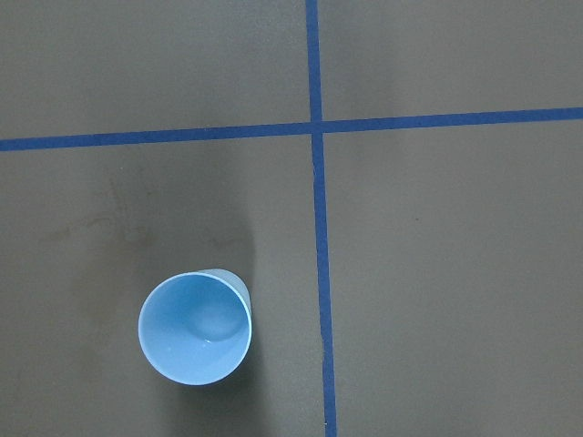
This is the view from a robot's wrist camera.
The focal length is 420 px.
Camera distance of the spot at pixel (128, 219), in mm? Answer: about 364 millimeters
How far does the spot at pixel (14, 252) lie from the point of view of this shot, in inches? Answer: about 14.4 inches
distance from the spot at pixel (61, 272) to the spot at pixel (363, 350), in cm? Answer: about 27.2 centimeters
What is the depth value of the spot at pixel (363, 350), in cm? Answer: about 36.7 centimeters
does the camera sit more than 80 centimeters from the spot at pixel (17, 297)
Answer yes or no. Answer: no
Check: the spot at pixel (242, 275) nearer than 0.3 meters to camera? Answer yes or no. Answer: no
